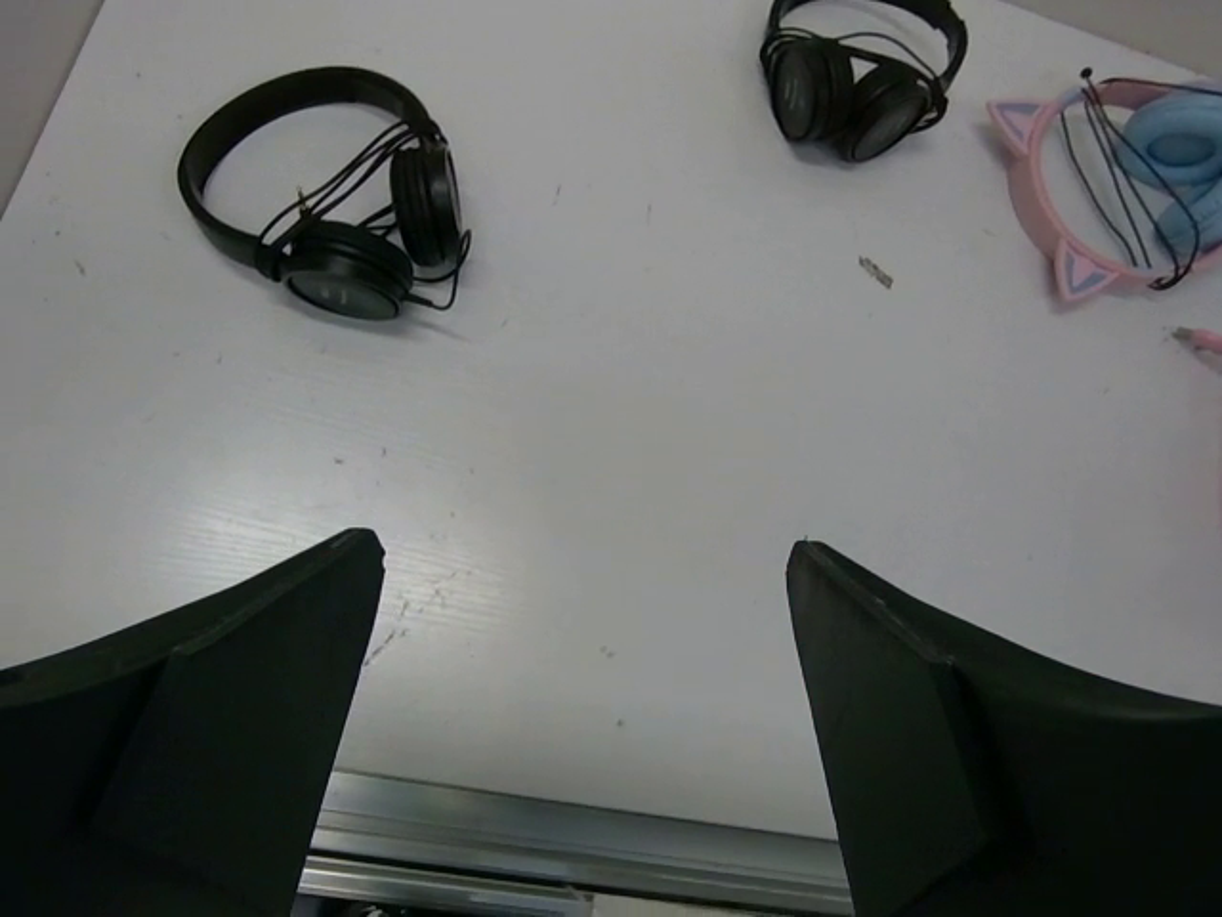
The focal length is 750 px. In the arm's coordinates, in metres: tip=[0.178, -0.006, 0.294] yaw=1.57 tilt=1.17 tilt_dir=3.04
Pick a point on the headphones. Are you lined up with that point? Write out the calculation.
Headphones: pixel (346, 268)
Spot straight below the gripper: (483, 630)
Error right in the picture ≈ -0.085 m
Error up in the picture ≈ 0.183 m
Picture right, in the arm's axes = (cos(yaw), sin(yaw)) = (cos(1.57), sin(1.57)) = (0.001, 1.000)
Picture up, in the arm's axes = (-sin(yaw), cos(yaw)) = (-1.000, 0.001)
Move = error right × picture right + error up × picture up = -0.085 × (0.001, 1.000) + 0.183 × (-1.000, 0.001) = (-0.183, -0.085) m
New position = tip + move = (0.178, -0.006) + (-0.183, -0.085) = (-0.005, -0.091) m
Distance to move = √((-0.183)² + (-0.085)²) = 0.202 m
Lined up (within 0.02 m)? 0.202 ≥ 0.02, so no
